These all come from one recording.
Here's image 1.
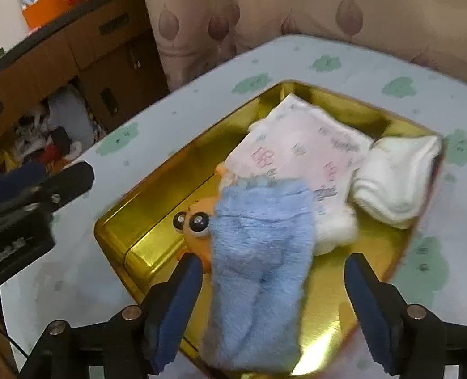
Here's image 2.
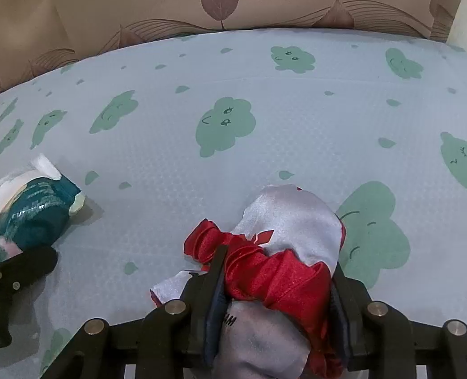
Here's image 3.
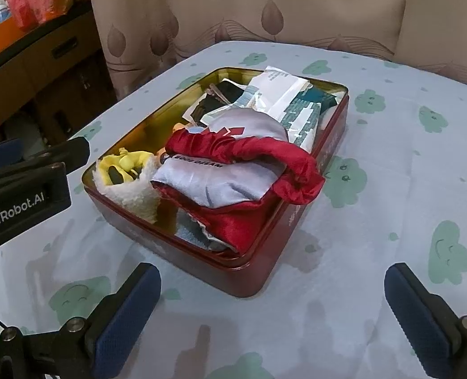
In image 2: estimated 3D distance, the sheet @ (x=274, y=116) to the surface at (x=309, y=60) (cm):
10.5
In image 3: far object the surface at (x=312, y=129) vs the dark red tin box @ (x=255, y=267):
surface at (x=312, y=129)
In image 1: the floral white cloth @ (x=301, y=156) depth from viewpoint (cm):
18.3
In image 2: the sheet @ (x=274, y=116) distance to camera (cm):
19.6
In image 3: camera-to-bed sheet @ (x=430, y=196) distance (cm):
20.7
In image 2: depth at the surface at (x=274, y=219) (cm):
10.9
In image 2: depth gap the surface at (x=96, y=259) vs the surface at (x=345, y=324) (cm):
7.3
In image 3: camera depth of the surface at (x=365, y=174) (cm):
23.9
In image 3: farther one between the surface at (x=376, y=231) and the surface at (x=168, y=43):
surface at (x=168, y=43)
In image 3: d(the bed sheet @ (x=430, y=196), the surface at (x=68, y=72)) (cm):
92.6
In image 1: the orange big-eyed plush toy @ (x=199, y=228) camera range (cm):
16.8
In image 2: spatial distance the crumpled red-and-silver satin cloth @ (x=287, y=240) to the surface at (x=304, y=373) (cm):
5.7
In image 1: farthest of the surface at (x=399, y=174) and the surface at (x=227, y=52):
surface at (x=227, y=52)
